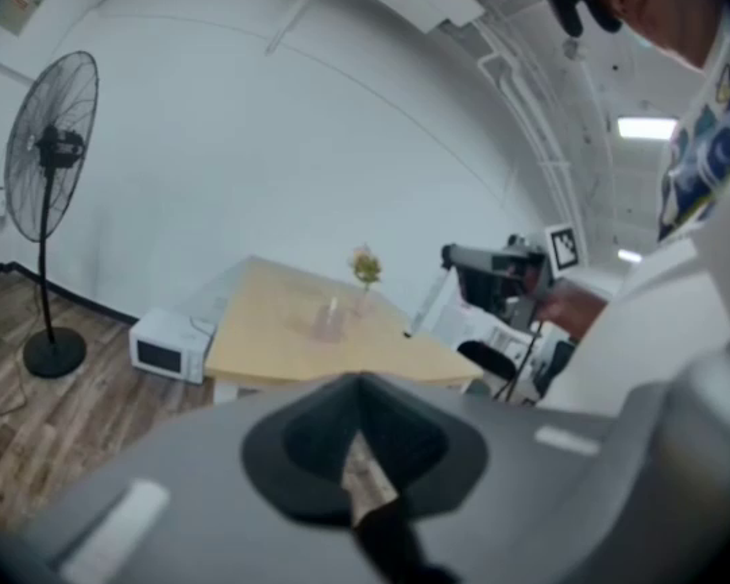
Of the pen holder located at (328, 321) and the surface at (320, 301), the one sitting further away is the surface at (320, 301).
Measured from the camera, the surface at (180, 321) is 96.4 cm away.
Between the surface at (503, 363) and the surface at (259, 269), the object deeper in the scene is the surface at (503, 363).
Seen from the camera, the surface at (315, 130) lies at a depth of 101.8 cm.
In this image, the depth of the surface at (212, 103) is roughly 70.0 cm.
The z-distance from the camera to the surface at (339, 229) is 131.9 cm.
